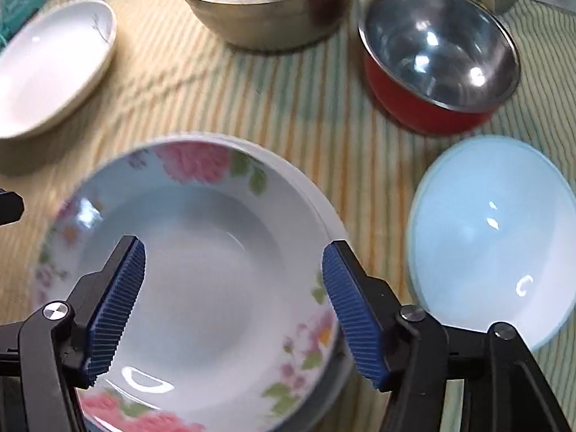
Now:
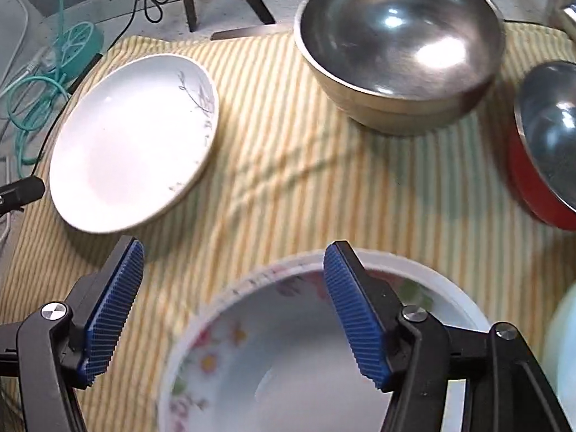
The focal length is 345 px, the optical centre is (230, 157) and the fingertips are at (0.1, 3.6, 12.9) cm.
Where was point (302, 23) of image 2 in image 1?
out of view
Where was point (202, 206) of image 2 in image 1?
[92, 116]
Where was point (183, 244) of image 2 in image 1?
[73, 148]
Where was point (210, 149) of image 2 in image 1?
[104, 70]
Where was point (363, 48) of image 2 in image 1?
out of view
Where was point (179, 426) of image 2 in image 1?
[41, 293]
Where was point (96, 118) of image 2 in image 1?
[24, 54]
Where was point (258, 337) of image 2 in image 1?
[117, 210]
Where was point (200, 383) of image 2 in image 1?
[63, 253]
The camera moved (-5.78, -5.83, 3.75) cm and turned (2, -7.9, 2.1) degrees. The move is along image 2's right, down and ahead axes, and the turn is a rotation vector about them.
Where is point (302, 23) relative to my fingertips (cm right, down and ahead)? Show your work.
Same point in image 1: out of view, so can't triangulate
Depth by eye ≈ 21.5 cm
Right of the camera ≈ 4.9 cm
Down from the camera ≈ -9.0 cm
From the fingertips = (right, down, depth) − fingertips = (4.9, -9.0, 21.5) − (0.1, 3.6, 12.9) = (4.8, -12.6, 8.6) cm
Between the fingers? no
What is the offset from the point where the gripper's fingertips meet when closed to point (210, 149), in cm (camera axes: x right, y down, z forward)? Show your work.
Same point in image 1: (104, 70)
Lens distortion: too large to triangulate
Depth by eye ≈ 24.6 cm
Right of the camera = (x − centre x) × depth ÷ focal length = (210 − 230) × 24.6 ÷ 345 = -1.4 cm
Down from the camera = (y − centre y) × depth ÷ focal length = (149 − 157) × 24.6 ÷ 345 = -0.6 cm
From the fingertips = (right, down, depth) − fingertips = (-1.4, -0.6, 24.6) − (0.1, 3.6, 12.9) = (-1.5, -4.2, 11.7) cm
Between the fingers? no
